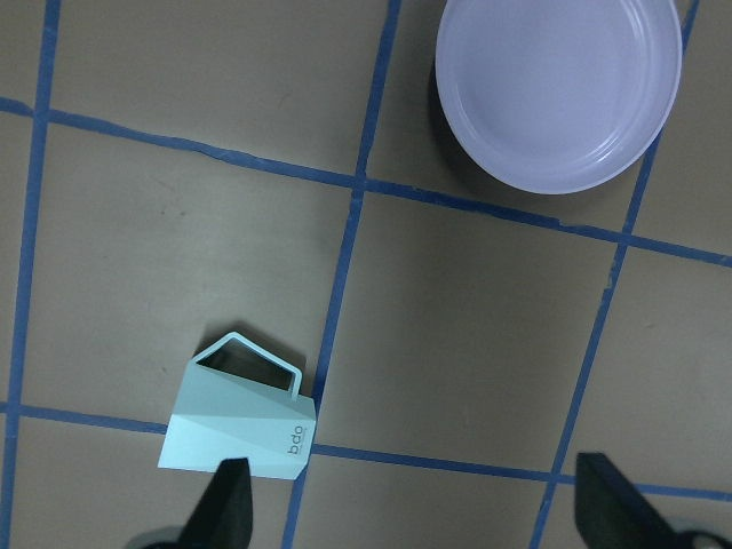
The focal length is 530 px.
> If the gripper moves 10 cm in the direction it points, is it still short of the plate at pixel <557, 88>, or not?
yes
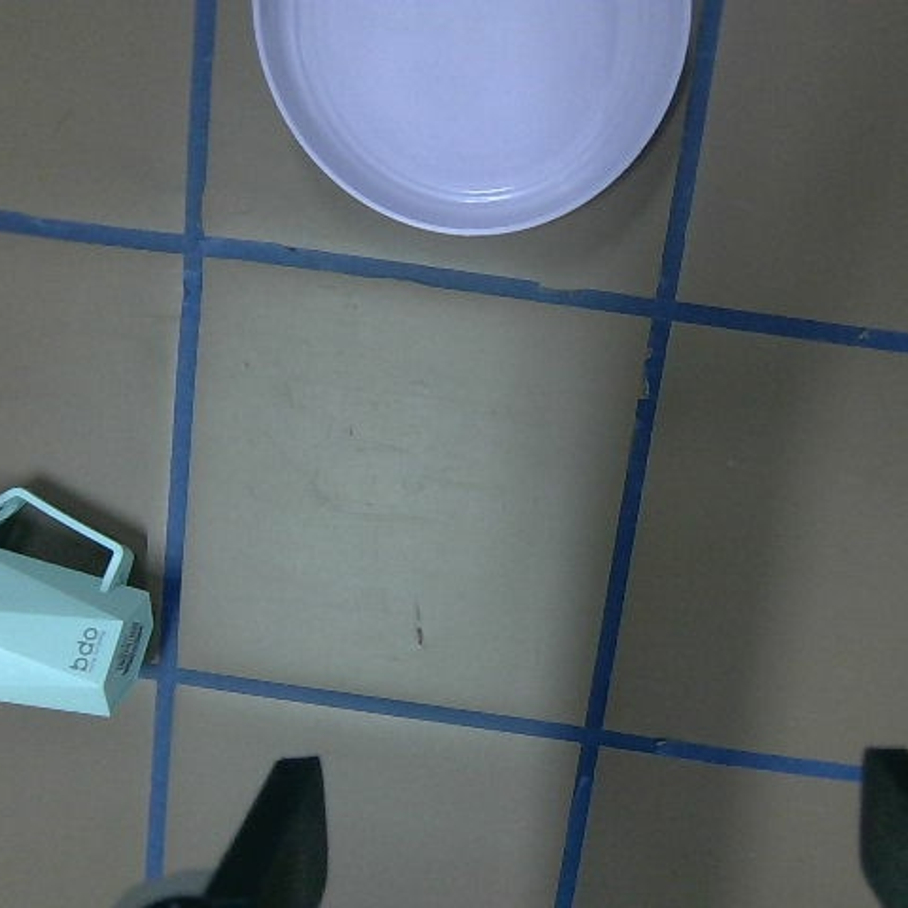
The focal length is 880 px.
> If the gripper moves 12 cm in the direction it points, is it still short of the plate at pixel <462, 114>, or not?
yes
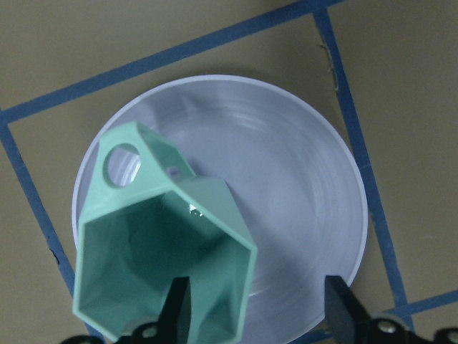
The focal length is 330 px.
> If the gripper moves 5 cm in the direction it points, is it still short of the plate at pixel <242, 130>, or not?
yes
